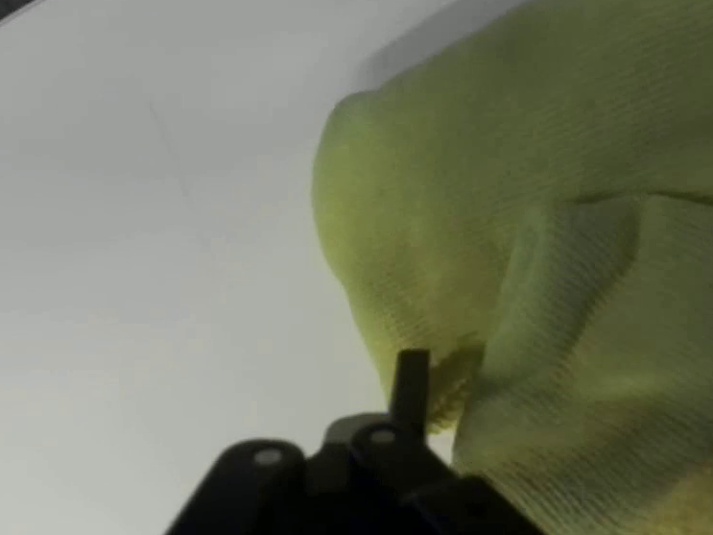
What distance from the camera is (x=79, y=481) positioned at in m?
0.303

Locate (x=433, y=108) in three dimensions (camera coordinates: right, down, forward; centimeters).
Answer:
(1.8, -3.7, 16.4)

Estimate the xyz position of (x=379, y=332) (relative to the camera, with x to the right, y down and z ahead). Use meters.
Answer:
(0.006, 0.016, 0.169)

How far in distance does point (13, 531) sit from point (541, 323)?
290 mm

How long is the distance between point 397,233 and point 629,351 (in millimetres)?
61

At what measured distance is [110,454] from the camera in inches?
11.44

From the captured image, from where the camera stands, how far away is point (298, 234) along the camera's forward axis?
0.226 m

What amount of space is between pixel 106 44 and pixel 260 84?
59mm

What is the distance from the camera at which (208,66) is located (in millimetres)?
227

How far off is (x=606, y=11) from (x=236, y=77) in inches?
4.61

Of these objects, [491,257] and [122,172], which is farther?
[122,172]

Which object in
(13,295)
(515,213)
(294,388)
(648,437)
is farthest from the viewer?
(13,295)

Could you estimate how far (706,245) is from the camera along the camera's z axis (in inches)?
5.13

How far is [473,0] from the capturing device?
0.602 ft

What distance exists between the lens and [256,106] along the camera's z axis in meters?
0.222

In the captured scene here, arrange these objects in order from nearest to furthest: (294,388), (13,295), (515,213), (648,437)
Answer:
(648,437), (515,213), (294,388), (13,295)

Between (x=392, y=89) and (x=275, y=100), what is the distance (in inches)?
2.26

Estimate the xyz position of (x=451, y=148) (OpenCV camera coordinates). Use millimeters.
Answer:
(22, -27, 160)

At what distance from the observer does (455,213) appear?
6.26 inches

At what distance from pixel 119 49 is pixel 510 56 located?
0.140 m

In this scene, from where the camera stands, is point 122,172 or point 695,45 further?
point 122,172

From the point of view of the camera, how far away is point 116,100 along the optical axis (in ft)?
0.811

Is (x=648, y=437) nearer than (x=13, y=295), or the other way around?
(x=648, y=437)
